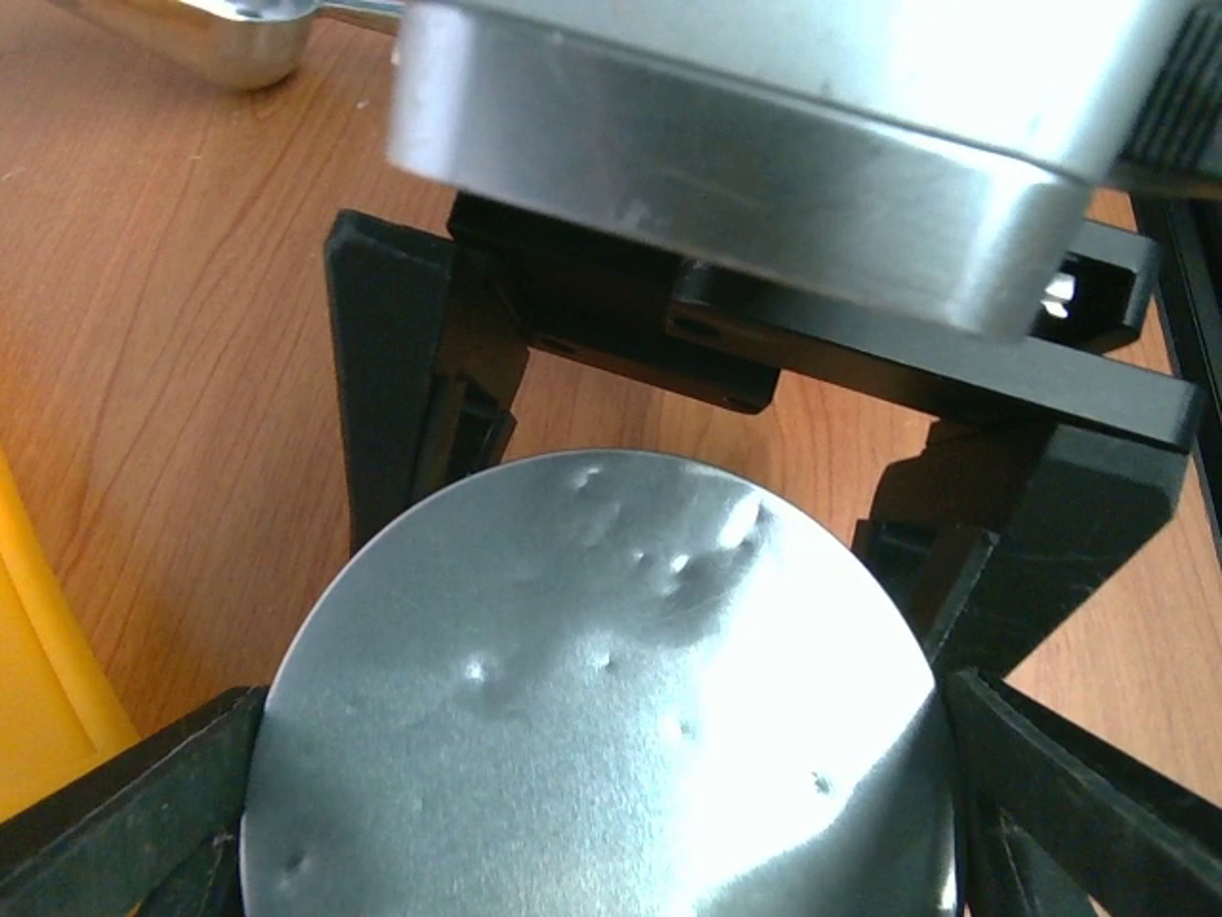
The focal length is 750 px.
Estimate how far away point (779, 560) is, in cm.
9.2
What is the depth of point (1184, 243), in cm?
25.1
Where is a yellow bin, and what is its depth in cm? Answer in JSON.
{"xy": [65, 725], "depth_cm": 15.1}
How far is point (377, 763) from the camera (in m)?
0.09
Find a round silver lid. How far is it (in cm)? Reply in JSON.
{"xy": [604, 686], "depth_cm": 8.7}
